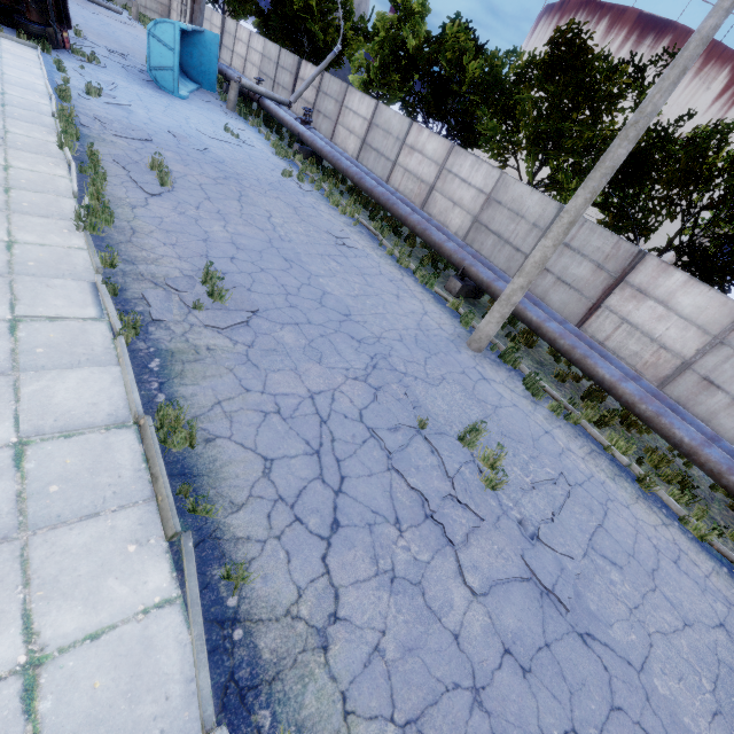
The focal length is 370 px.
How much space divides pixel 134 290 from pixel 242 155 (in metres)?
11.5

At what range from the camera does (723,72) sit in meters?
57.8

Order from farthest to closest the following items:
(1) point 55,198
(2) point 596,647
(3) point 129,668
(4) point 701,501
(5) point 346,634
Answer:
(4) point 701,501 > (1) point 55,198 > (2) point 596,647 > (5) point 346,634 > (3) point 129,668

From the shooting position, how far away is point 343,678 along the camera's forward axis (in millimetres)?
3283

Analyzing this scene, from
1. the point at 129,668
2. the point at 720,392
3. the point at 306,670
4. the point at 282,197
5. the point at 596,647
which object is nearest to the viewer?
the point at 129,668

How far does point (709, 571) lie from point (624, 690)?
4027mm

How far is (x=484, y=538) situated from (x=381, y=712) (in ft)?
8.16

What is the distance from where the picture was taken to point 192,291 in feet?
21.8

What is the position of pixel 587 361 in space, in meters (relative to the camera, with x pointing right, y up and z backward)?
(5.68, 0.13, -9.44)

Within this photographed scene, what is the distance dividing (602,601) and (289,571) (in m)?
4.49

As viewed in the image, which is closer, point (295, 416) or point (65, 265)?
point (295, 416)

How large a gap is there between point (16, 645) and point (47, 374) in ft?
9.14

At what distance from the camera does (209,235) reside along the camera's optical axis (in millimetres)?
8516

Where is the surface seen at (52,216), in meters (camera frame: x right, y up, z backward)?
(-5.69, 2.72, -6.63)

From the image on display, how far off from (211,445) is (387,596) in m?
2.66

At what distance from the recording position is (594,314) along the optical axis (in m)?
11.9

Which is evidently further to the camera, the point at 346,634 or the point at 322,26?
the point at 322,26

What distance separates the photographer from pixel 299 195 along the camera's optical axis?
13.9 meters

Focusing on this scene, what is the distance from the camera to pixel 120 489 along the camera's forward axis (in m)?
3.70

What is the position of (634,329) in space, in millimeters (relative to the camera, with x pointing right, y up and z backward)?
(8123, 1131, -11133)

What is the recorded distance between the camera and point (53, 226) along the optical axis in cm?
642

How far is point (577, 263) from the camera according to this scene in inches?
475

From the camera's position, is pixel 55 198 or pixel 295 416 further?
pixel 55 198
